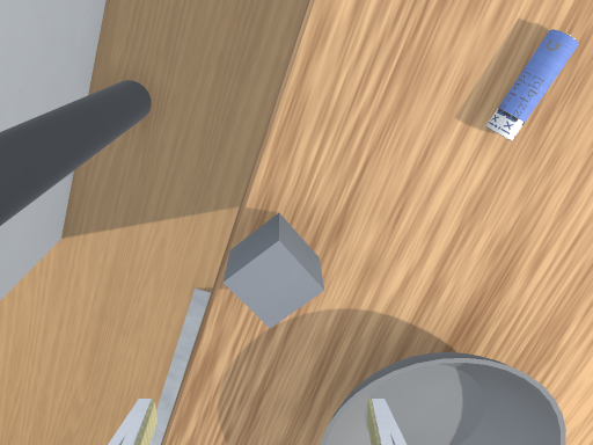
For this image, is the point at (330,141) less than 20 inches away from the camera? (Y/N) Y
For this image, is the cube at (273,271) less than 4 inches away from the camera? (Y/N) N
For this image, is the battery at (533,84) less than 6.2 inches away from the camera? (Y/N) N
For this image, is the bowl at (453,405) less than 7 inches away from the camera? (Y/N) N
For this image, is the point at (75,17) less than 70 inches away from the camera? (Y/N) Y
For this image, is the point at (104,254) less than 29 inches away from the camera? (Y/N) N
